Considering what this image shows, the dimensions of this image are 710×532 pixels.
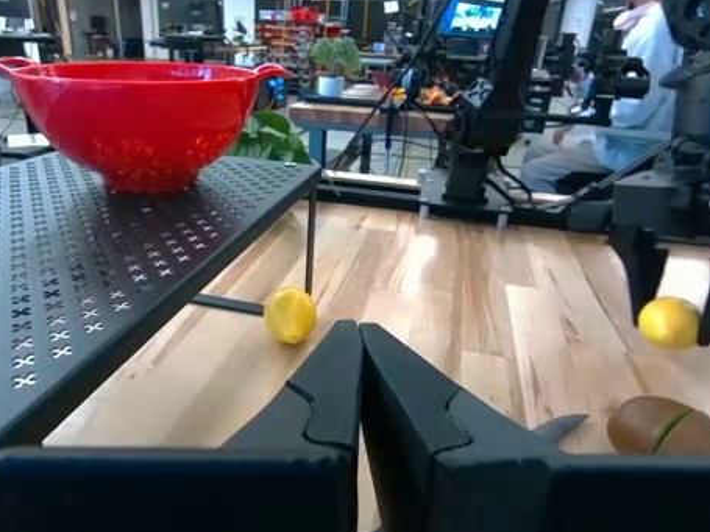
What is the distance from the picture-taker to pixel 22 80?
262mm

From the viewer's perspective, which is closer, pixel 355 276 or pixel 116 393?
pixel 116 393

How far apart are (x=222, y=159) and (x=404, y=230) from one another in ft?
1.01

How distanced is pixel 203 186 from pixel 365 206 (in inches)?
17.22

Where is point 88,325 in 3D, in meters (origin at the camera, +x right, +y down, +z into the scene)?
(-0.093, 0.021, 0.167)

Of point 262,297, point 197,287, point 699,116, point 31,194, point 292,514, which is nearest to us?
point 292,514

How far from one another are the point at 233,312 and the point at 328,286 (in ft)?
0.34

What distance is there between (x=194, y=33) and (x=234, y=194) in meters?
4.06

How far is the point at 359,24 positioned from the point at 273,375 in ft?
12.10

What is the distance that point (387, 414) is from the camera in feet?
0.25

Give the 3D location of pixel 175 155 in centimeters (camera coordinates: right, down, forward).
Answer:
(-10.7, -6.6, 29.3)

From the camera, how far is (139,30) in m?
4.02

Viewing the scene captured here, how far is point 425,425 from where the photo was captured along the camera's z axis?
0.211 ft

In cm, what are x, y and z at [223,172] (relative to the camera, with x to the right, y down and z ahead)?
(-9.9, -7.0, 37.3)

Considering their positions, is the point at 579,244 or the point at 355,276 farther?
the point at 579,244

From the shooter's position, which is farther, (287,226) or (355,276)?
(287,226)

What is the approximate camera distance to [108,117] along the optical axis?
26.3cm

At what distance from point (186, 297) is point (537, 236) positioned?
1.830 feet

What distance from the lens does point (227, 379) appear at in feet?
1.17

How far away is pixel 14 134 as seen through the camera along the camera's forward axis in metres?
3.24

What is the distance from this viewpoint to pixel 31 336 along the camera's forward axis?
15.8 cm

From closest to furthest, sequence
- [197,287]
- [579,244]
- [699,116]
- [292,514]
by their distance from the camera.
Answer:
1. [292,514]
2. [197,287]
3. [699,116]
4. [579,244]

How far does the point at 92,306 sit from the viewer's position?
7.06 inches
